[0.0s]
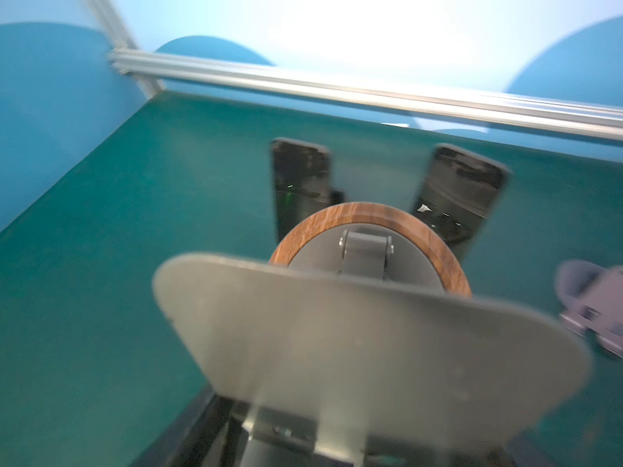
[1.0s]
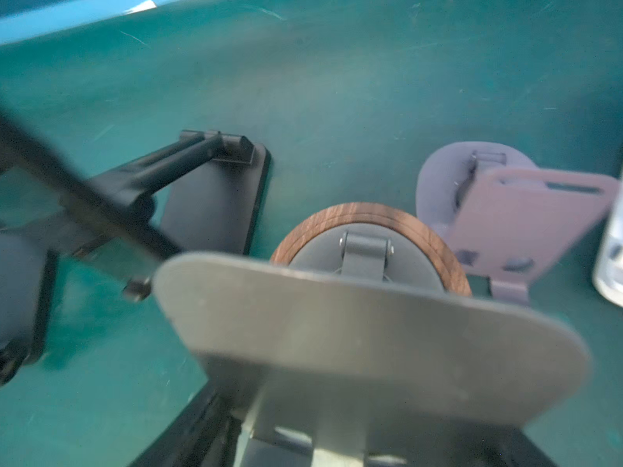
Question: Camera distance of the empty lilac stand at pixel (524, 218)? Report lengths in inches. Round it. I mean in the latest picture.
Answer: 4

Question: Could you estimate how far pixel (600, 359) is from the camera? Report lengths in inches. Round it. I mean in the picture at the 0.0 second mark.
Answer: 11

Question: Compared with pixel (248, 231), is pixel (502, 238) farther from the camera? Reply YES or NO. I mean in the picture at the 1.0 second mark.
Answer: NO

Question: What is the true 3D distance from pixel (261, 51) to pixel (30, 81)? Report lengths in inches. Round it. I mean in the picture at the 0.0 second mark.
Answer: 16

